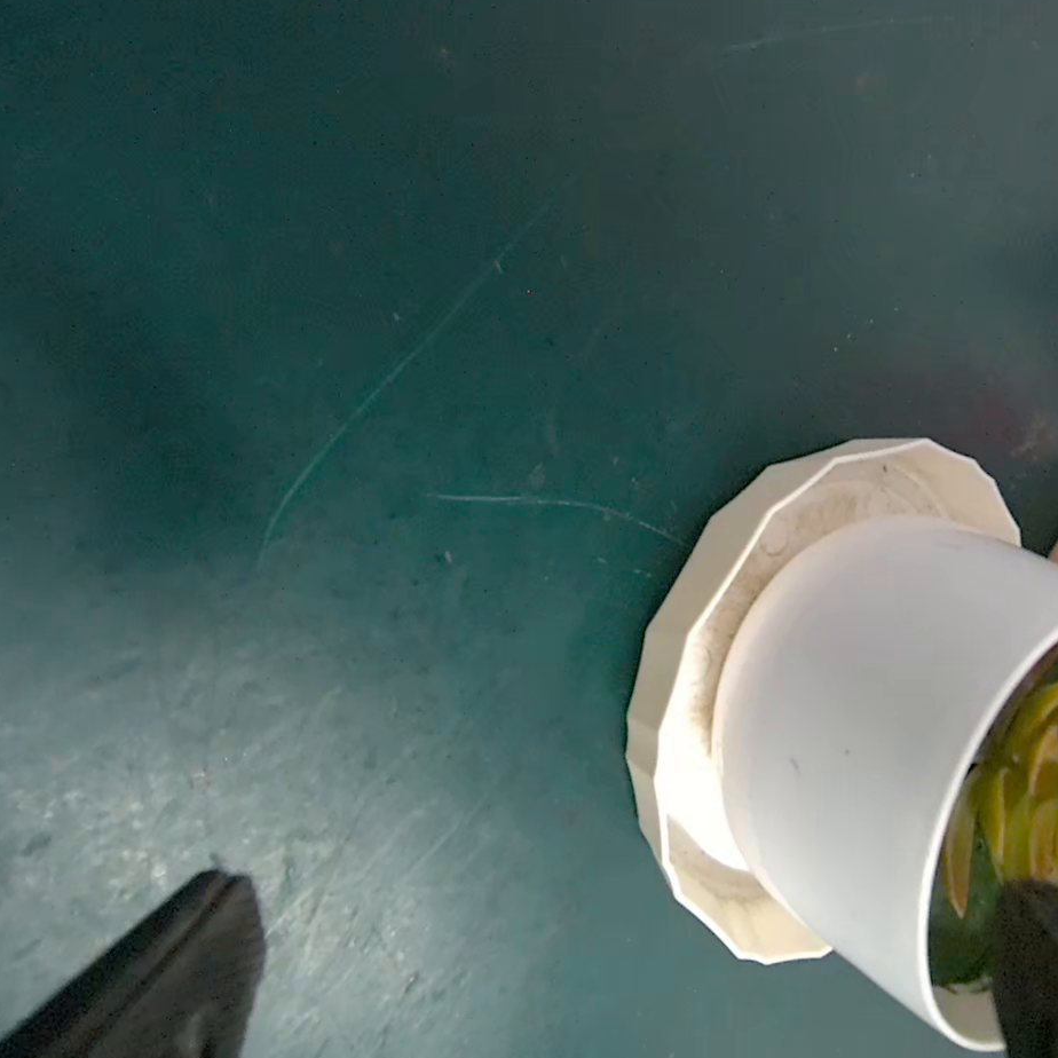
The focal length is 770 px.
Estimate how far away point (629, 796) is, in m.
0.19
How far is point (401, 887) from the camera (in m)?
0.17
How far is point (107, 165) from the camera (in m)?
0.12
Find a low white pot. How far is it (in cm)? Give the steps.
Pixel: (901, 629)
Edge pixels: (815, 934), (1030, 553)
Size in the image = √((1030 - 815)² + (934 - 553)²) = 437 px
True size ≈ 8.5 cm
Distance = focal length · true size / size in the image = 770 · 8.5 / 437 = 15.0 cm
